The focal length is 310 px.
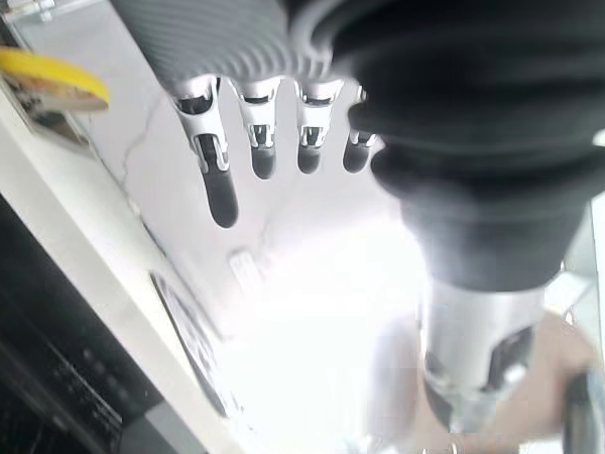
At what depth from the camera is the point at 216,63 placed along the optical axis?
7.4 cm

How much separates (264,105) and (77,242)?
11.96 inches

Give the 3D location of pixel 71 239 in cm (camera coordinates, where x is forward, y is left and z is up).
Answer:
(34.0, 24.4, -1.4)

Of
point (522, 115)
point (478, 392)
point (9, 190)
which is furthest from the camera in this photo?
point (9, 190)

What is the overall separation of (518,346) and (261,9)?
10.2 cm

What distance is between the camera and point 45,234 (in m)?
0.33

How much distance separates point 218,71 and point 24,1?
894mm

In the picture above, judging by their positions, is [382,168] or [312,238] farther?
[312,238]

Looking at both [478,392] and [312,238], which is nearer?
[478,392]

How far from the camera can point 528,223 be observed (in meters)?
0.06

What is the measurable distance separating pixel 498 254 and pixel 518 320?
0.087ft

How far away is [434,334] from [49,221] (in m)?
0.39

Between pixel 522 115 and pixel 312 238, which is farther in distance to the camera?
pixel 312 238

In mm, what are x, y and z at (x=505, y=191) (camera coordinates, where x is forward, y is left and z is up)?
(56, -37, 6)

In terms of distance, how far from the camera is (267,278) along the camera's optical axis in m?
1.04

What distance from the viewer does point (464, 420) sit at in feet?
0.36

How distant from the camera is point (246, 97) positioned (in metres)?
0.14

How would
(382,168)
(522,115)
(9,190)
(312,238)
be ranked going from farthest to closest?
(312,238) > (9,190) > (382,168) > (522,115)

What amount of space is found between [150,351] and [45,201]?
202 millimetres

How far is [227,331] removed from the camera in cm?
100.8

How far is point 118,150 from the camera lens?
0.84m

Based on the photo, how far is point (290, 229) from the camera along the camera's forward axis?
104.9cm

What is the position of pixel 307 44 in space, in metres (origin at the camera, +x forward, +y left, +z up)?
(0.063, -0.001, 0.035)
